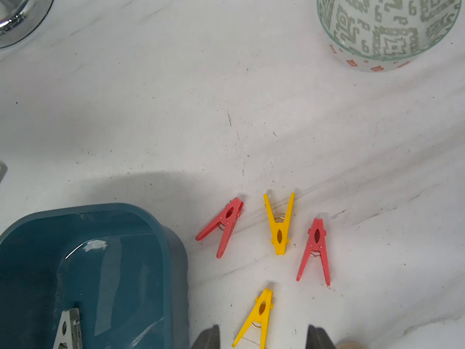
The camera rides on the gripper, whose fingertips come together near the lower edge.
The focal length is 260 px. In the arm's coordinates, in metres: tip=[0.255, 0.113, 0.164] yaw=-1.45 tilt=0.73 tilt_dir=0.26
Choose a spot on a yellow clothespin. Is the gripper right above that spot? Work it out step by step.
Yellow clothespin: at (263, 304)
Spot straight below the gripper: (285, 298)
Gap right in the picture ≈ -0.021 m
Gap up in the picture ≈ -0.006 m
Picture right, in the arm's axes = (cos(yaw), sin(yaw)) = (cos(-1.45), sin(-1.45)) = (0.121, -0.993)
Picture up, in the arm's axes = (-sin(yaw), cos(yaw)) = (0.993, 0.121)
Move = gap right × picture right + gap up × picture up = -0.021 × (0.121, -0.993) + (-0.006) × (0.993, 0.121) = (-0.008, 0.020) m
Target = tip + move = (0.255, 0.113) + (-0.008, 0.020) = (0.247, 0.133) m
Distance to move = √((-0.008)² + 0.020²) = 0.022 m
Lined up (within 0.02 m)? 0.022 ≥ 0.02, so no
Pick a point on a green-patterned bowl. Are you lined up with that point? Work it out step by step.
Green-patterned bowl: at (387, 5)
Spot straight below the gripper: (285, 298)
Gap right in the picture ≈ 0.110 m
Gap up in the picture ≈ 0.272 m
Picture right, in the arm's axes = (cos(yaw), sin(yaw)) = (cos(-1.45), sin(-1.45)) = (0.121, -0.993)
Picture up, in the arm's axes = (-sin(yaw), cos(yaw)) = (0.993, 0.121)
Move = gap right × picture right + gap up × picture up = 0.110 × (0.121, -0.993) + 0.272 × (0.993, 0.121) = (0.283, -0.076) m
Target = tip + move = (0.255, 0.113) + (0.283, -0.076) = (0.538, 0.037) m
Distance to move = √(0.283² + (-0.076)²) = 0.293 m
Lined up (within 0.02 m)? 0.293 ≥ 0.02, so no
